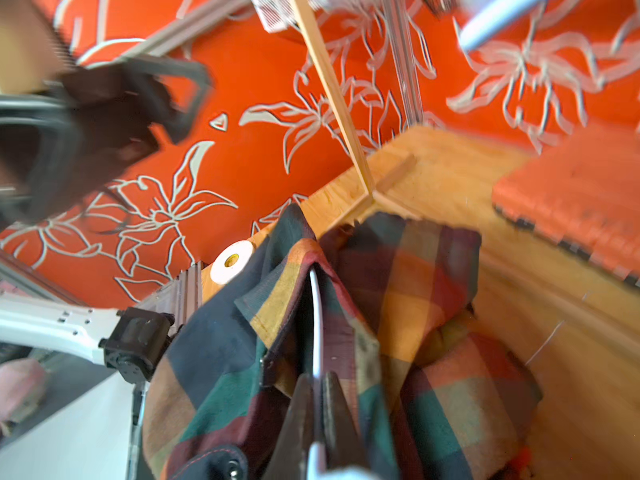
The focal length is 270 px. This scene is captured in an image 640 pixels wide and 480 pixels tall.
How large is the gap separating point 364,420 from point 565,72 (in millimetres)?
563

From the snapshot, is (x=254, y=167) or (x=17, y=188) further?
(x=254, y=167)

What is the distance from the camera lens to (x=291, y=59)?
60.8 centimetres

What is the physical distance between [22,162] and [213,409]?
0.614 ft

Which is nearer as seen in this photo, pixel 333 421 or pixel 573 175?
pixel 333 421

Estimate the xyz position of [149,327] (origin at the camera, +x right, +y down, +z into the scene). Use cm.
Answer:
(-26.6, 12.7, 41.8)

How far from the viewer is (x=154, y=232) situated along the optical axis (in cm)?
67.2

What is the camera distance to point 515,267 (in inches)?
14.75

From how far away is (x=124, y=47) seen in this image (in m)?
0.495

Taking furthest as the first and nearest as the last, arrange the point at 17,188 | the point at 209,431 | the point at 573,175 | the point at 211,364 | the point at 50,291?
the point at 50,291, the point at 573,175, the point at 211,364, the point at 209,431, the point at 17,188

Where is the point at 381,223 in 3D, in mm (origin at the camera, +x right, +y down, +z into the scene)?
(67, -18, 295)

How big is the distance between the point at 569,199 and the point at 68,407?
37.73 inches

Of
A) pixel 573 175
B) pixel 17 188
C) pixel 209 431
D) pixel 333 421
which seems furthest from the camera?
pixel 573 175

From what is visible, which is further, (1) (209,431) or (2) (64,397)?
(2) (64,397)

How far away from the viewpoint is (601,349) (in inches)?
11.21

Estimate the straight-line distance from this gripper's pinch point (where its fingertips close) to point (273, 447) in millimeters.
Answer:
119

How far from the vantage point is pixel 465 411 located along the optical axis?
0.581 ft

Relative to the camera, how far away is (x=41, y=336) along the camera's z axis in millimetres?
370

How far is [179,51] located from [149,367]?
0.545 metres

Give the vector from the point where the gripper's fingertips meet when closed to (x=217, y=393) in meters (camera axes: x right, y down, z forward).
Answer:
(-0.078, 0.060, 0.111)

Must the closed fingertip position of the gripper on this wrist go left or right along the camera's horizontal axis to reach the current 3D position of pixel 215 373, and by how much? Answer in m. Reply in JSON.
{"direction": "left", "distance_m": 0.082}

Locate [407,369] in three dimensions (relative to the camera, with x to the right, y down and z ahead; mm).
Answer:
(58, 81, 183)

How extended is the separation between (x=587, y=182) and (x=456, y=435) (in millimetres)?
369

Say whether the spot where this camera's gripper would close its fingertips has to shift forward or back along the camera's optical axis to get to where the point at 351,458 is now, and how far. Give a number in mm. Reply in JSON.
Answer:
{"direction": "back", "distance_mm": 34}

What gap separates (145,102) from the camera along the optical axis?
21.8 centimetres

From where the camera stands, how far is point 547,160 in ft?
1.326

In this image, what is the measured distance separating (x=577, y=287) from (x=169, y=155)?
0.747 m
